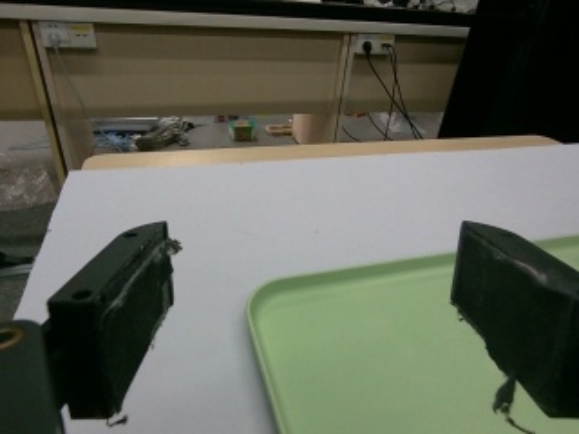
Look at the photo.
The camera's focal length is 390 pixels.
Weighing pixel <49, 284> against pixel <321, 102> for camera distance, the nearer is pixel <49, 284>.
Between pixel <473, 373> and pixel <321, 102>, the distance is 171.1cm.
From where the picture was taken, pixel <113, 264> is about 7.6cm away.
The camera is separated from pixel <388, 51> by 175.2cm.
The camera's distance to pixel <67, 127> comes out to 168.0cm.
The depth at pixel <572, 304> is 6.7cm.
The z-distance from the camera to pixel <473, 373> is 24.9cm.
From pixel <49, 284> to pixel <572, 304> it is 33.7cm.
